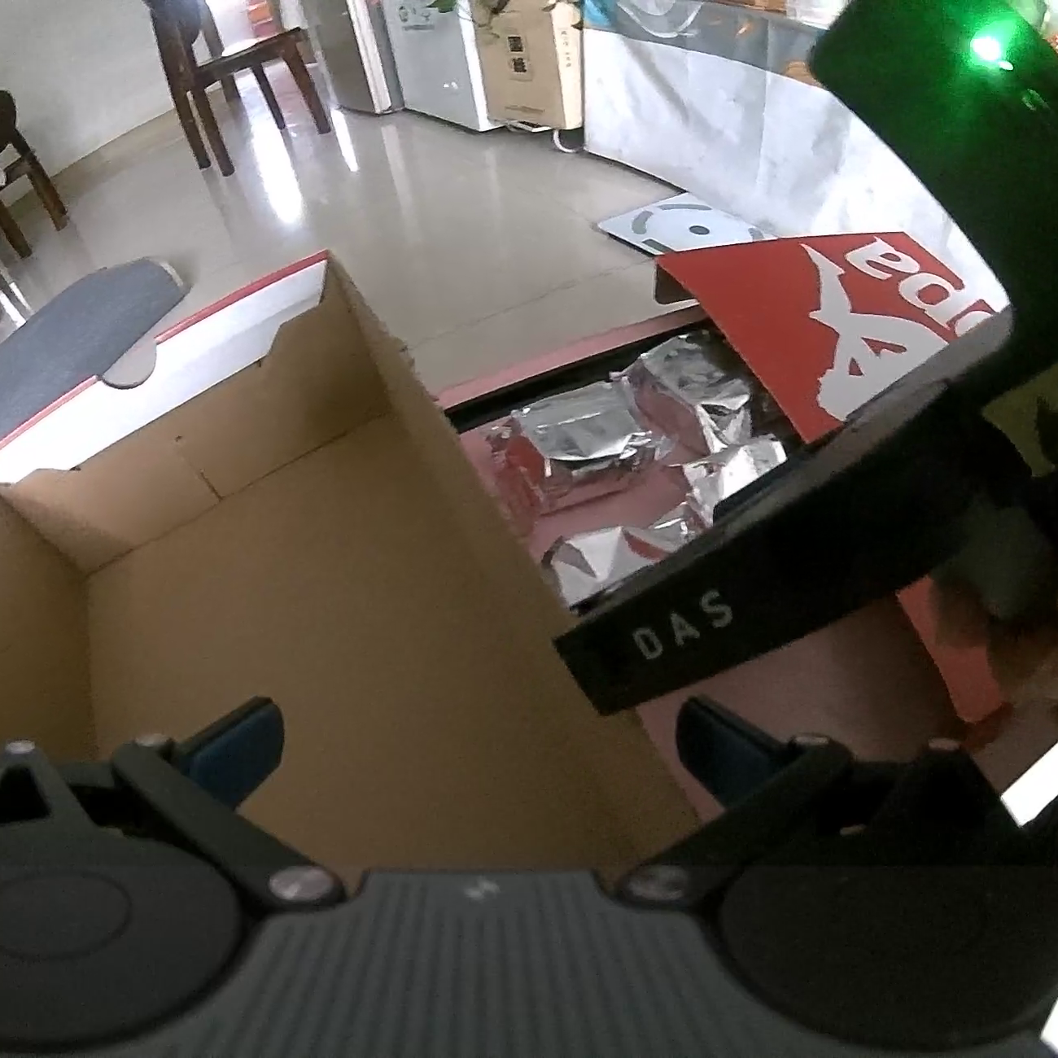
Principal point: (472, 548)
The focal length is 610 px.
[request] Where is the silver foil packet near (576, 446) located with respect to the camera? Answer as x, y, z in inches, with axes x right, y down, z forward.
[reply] [1.8, -2.1, 11.2]
